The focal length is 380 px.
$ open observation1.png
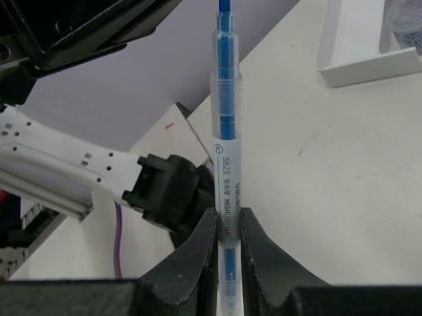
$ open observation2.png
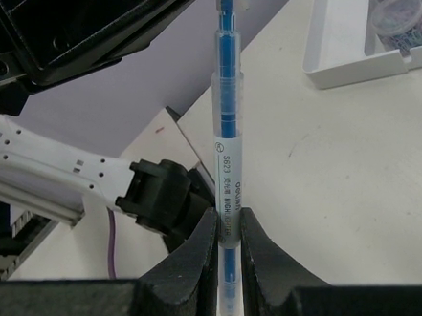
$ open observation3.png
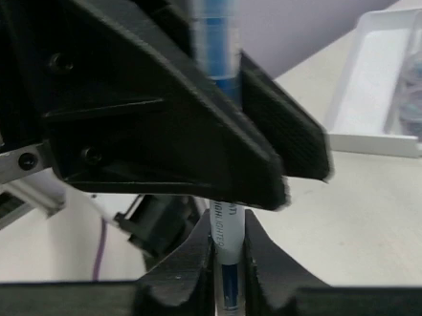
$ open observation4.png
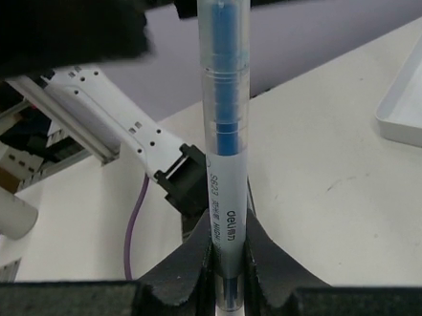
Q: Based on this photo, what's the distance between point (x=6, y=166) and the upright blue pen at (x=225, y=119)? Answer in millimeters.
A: 2733 mm
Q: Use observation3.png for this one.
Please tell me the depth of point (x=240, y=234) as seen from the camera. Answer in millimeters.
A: 103 mm
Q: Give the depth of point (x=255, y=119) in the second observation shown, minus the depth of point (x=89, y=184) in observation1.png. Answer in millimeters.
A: 142 mm
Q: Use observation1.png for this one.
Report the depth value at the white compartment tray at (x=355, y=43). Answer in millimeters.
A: 537 mm
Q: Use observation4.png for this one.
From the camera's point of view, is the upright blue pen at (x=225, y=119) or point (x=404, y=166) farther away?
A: point (x=404, y=166)
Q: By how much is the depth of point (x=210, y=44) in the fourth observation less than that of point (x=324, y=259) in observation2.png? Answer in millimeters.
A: 346 mm
